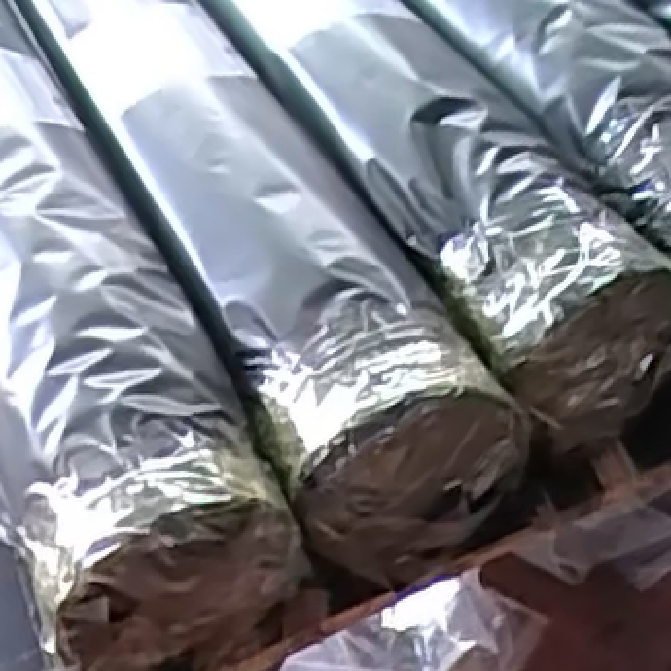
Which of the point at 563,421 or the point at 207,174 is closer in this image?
the point at 563,421

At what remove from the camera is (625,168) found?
0.61 m

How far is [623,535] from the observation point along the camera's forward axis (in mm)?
1194

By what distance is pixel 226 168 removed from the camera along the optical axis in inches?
23.88

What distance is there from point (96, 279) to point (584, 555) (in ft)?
2.46

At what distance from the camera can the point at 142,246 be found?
597mm

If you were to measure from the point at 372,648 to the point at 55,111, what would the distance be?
0.60m

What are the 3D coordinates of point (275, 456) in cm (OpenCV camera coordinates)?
(-2.7, 5.3, 51.6)

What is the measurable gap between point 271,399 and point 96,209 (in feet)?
0.52

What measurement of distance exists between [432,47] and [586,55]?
0.325 ft

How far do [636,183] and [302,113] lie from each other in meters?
0.19

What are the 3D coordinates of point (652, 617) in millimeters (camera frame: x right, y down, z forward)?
(305, 270, 1120)

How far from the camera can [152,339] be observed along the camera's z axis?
0.53 metres

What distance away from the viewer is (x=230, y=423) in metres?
0.51

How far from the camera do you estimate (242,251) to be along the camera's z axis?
1.919ft

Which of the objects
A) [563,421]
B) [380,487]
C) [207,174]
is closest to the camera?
[380,487]

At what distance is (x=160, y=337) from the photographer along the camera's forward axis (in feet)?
1.74

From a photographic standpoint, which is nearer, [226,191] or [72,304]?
[72,304]

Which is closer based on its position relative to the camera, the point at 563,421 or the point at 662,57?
the point at 563,421

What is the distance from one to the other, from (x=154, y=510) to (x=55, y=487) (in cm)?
5.4

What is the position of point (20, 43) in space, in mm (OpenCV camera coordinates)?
(-208, -193, 760)

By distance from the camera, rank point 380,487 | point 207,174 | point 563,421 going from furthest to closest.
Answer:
point 207,174, point 563,421, point 380,487

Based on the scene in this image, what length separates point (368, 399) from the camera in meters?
0.49
